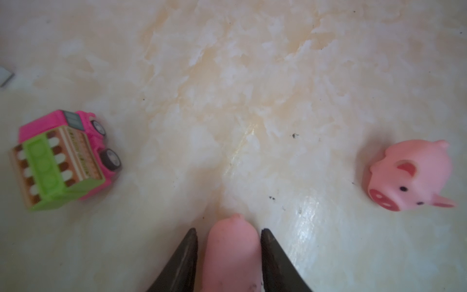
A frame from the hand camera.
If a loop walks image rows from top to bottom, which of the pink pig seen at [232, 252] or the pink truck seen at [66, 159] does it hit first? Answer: The pink truck
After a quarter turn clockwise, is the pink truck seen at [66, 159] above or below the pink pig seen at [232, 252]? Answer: Above
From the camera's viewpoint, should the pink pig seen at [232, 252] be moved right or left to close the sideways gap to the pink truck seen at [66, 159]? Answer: Left
